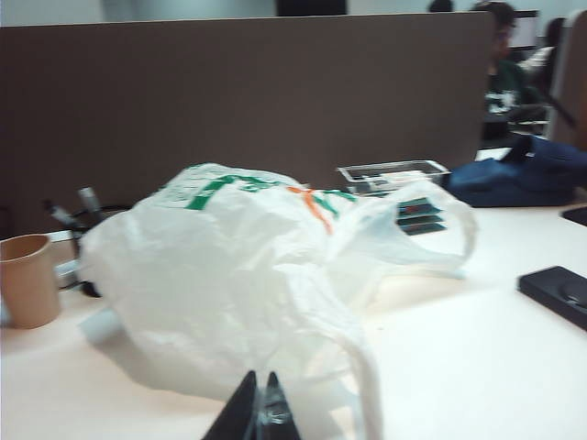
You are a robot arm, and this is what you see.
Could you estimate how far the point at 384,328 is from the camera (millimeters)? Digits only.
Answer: 453
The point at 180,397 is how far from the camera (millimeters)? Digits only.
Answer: 376
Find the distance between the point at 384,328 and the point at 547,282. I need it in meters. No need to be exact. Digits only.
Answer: 0.21
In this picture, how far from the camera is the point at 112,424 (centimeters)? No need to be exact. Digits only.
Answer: 35
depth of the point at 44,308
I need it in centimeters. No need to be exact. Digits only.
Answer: 49
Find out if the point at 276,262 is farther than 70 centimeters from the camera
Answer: No
